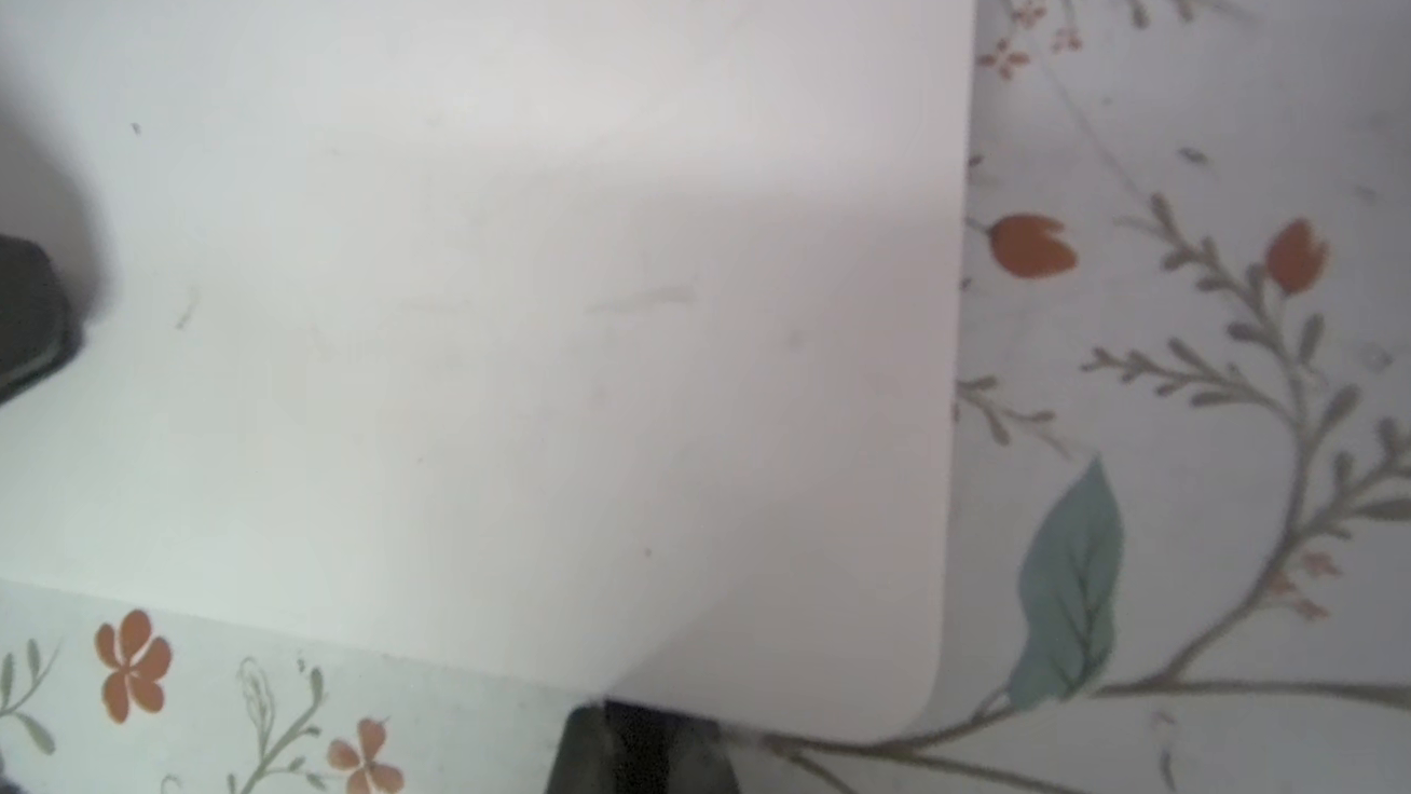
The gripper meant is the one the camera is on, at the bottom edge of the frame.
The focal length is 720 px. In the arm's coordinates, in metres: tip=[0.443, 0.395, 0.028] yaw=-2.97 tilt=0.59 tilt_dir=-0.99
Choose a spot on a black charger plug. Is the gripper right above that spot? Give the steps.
Black charger plug: pixel (638, 779)
Spot straight below the gripper: (647, 755)
Gap right in the image ≈ -0.001 m
Gap up in the image ≈ -0.003 m
Image right, in the arm's axes = (cos(yaw), sin(yaw)) = (cos(-2.97), sin(-2.97)) = (-0.985, -0.171)
Image up, in the arm's axes = (-sin(yaw), cos(yaw)) = (0.171, -0.985)
Move = gap right × image right + gap up × image up = -0.001 × (-0.985, -0.171) + (-0.003) × (0.171, -0.985) = (0.000, 0.003) m
Goal = tip + move = (0.443, 0.395) + (0.000, 0.003) = (0.443, 0.398) m
Distance to move = √(0.000² + 0.003²) = 0.003 m
Lined up (within 0.02 m)? 0.003 < 0.02, so yes
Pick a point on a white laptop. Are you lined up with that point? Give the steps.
White laptop: pixel (400, 159)
Spot straight below the gripper: (647, 755)
Gap right in the image ≈ -0.027 m
Gap up in the image ≈ 0.072 m
Image right, in the arm's axes = (cos(yaw), sin(yaw)) = (cos(-2.97), sin(-2.97)) = (-0.985, -0.171)
Image up, in the arm's axes = (-sin(yaw), cos(yaw)) = (0.171, -0.985)
Move = gap right × image right + gap up × image up = -0.027 × (-0.985, -0.171) + 0.072 × (0.171, -0.985) = (0.039, -0.066) m
Goal = tip + move = (0.443, 0.395) + (0.039, -0.066) = (0.482, 0.329) m
Distance to move = √(0.039² + (-0.066)²) = 0.077 m
Lined up (within 0.02 m)? 0.077 ≥ 0.02, so no
